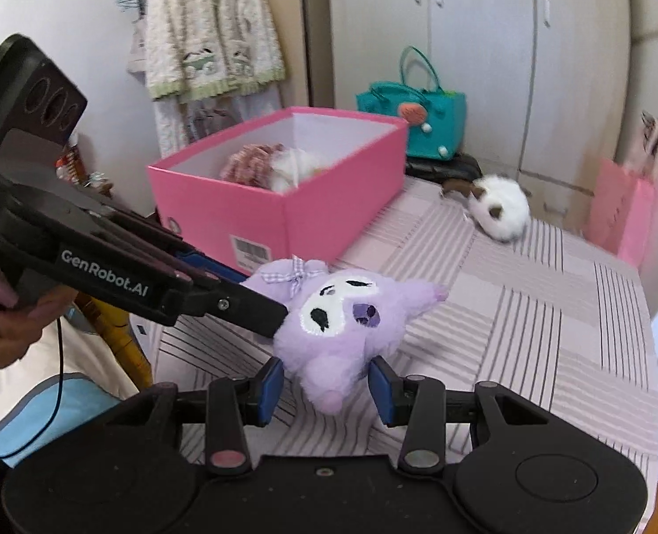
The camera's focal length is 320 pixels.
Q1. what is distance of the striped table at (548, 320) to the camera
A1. 277mm

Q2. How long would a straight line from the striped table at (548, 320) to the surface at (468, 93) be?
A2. 944mm

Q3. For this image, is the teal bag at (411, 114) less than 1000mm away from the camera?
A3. Yes

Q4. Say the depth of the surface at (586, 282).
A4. 320mm

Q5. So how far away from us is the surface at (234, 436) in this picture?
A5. 62mm

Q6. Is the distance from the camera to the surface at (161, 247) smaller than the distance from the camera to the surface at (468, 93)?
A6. Yes

